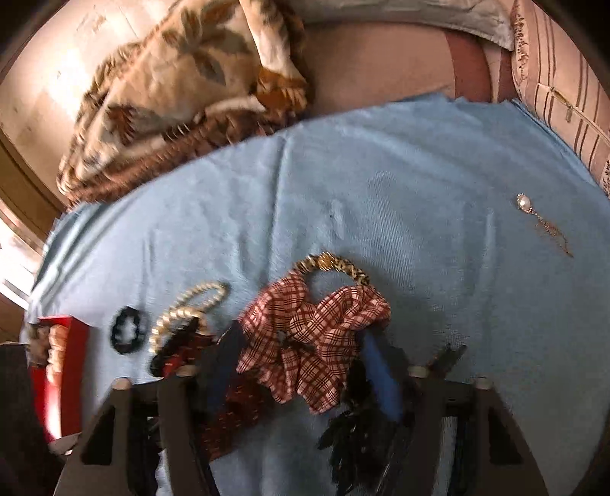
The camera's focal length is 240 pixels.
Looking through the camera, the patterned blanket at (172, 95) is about 23.6 centimeters away.
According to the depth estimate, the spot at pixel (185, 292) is 19.8 centimeters from the camera.
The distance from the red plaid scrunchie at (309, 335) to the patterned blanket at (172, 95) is 36.0 centimeters.
